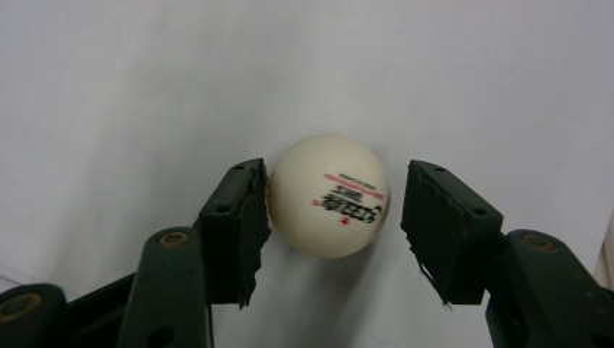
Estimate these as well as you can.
Operator: As seen in the photo, which lies farther from the camera: the point at (190, 311) or the point at (93, 210)?
Robot: point at (93, 210)
Operator: Which is farther from the spot the photo was taken from, the point at (440, 151) or the point at (23, 299)?
Robot: point at (440, 151)
Operator: At what distance from the camera does the point at (561, 109) appear? Give it in inches. Digits only.
Robot: 5.2
Operator: Tell me if the point at (228, 183) is nearer to the camera than 2 inches.
Robot: no
